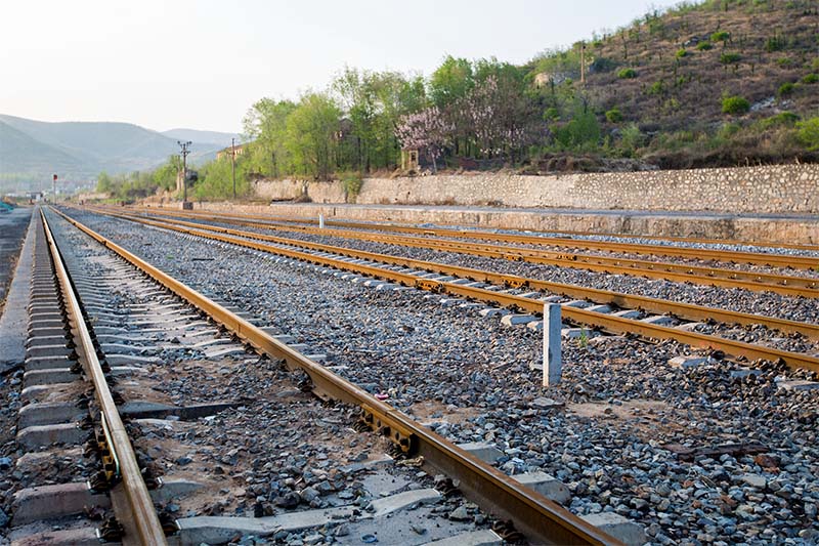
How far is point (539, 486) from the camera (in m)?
4.31
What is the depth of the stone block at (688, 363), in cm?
753.9
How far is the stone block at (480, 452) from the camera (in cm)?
488.3
